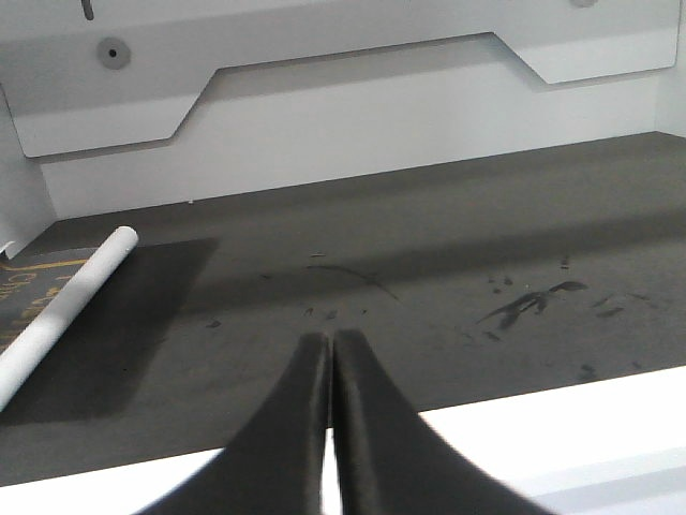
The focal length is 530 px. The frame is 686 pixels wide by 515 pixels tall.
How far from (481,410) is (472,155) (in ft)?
2.533

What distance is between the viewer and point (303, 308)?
57.1 cm

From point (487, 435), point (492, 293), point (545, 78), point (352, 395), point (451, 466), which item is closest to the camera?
point (451, 466)

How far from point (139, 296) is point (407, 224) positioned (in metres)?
0.379

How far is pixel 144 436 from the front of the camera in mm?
412

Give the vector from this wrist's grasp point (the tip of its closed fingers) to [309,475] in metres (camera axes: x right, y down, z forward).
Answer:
(-0.003, 0.000, -0.054)

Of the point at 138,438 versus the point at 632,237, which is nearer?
the point at 138,438

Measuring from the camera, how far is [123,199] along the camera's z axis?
3.395 feet

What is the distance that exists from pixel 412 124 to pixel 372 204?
0.247 metres

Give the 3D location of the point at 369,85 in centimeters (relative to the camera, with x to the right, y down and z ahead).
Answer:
(7.5, -28.0, 100.3)

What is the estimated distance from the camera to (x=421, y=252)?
67.2 centimetres

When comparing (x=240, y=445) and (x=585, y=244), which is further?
(x=585, y=244)

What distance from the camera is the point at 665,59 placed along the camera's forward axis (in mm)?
1027

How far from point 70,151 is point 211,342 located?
0.625 meters

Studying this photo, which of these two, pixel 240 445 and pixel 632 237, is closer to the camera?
pixel 240 445

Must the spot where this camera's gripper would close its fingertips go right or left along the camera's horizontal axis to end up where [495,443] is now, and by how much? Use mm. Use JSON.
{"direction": "right", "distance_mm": 110}

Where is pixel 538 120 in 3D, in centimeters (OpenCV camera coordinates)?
(41.9, -22.4, 106.4)

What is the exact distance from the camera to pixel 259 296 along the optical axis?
61.0 centimetres

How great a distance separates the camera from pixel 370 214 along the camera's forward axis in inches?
32.84

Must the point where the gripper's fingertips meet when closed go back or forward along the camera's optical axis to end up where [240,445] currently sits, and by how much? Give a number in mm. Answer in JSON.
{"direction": "back", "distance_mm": 47}

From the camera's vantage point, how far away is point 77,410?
45.4 centimetres

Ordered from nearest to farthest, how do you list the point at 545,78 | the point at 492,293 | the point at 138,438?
1. the point at 138,438
2. the point at 492,293
3. the point at 545,78

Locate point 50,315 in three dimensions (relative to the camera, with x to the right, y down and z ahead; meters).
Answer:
(-0.293, 0.088, 0.559)

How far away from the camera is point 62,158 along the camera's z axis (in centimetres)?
99.5

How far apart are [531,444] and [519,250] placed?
1.076ft

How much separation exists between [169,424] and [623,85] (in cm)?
105.1

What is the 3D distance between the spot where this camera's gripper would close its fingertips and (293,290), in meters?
0.500
